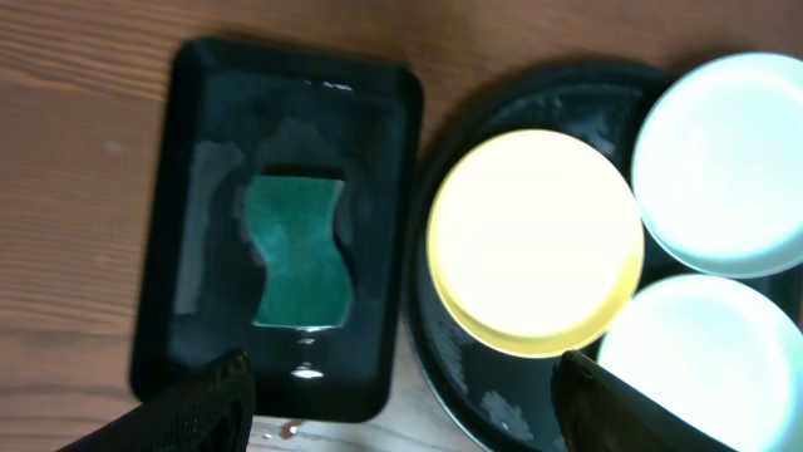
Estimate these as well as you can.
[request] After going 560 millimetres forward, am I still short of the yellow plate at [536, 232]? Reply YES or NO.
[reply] NO
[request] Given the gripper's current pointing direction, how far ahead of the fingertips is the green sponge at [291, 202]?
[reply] 213 millimetres
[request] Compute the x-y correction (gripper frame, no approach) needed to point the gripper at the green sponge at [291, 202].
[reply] left 85 millimetres, down 47 millimetres
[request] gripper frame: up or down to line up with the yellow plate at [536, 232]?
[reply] down
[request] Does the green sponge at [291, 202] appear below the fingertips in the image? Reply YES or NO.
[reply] NO
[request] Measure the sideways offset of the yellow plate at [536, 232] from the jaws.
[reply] right 115 millimetres
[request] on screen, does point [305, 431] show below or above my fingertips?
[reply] below
